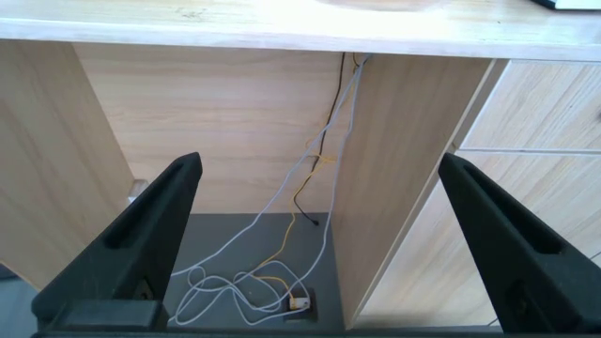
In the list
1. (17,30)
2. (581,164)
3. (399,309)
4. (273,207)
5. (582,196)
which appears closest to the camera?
(17,30)

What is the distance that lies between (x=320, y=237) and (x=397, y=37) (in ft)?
3.431

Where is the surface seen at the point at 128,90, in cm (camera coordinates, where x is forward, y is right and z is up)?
(90.8, -50.1, 24.2)

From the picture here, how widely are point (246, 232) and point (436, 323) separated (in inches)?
28.83

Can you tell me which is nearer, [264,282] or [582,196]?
[582,196]

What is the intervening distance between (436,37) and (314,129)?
72.3cm

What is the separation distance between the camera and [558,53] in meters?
0.326

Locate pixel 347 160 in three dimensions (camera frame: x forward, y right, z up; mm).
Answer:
(1006, 144, 47)

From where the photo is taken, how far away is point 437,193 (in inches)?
19.14

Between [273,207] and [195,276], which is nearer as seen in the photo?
[195,276]

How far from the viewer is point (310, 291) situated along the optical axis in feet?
3.741

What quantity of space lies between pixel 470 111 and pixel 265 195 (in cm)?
95.5

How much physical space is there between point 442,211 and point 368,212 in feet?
0.925

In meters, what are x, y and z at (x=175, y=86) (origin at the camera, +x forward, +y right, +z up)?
(0.904, -0.365, 0.252)

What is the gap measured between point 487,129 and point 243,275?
0.986 metres

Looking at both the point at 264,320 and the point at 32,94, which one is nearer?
the point at 32,94

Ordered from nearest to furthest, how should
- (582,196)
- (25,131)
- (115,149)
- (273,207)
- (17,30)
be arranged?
1. (17,30)
2. (582,196)
3. (25,131)
4. (115,149)
5. (273,207)

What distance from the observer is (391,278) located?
0.710 metres

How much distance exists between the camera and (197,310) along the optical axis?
1084mm

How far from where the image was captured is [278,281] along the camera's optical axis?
1.156 meters

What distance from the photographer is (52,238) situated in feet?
2.465

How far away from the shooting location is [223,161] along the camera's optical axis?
112.1 cm

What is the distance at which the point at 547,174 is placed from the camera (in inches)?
18.12
